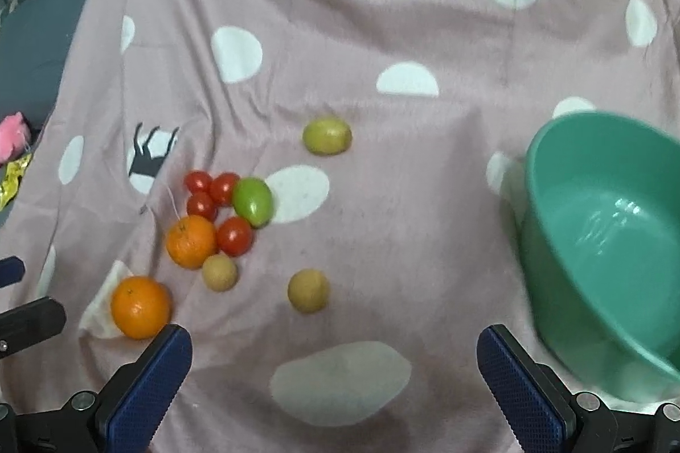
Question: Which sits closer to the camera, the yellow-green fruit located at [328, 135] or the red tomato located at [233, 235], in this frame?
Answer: Pretty sure it's the red tomato.

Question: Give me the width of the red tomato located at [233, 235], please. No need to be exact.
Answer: Something like 3 cm.

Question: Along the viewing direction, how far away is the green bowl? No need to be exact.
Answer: About 20 cm.

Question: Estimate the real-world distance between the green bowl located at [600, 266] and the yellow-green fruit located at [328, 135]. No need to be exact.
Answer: About 26 cm apart.

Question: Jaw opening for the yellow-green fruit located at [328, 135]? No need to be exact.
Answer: Probably around 5 cm.

